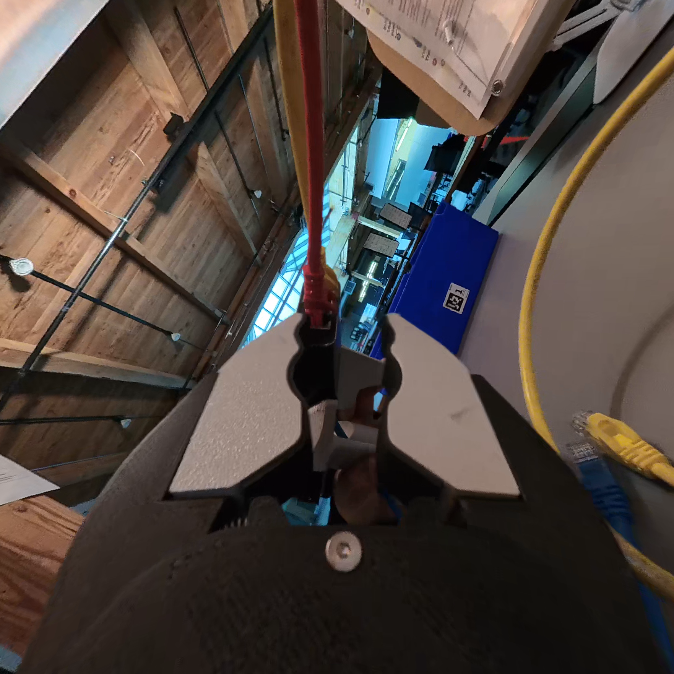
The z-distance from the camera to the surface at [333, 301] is 147mm.
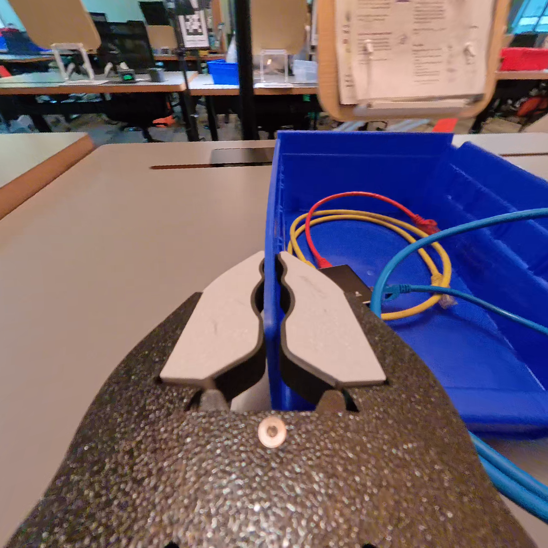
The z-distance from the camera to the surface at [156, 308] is 217mm.
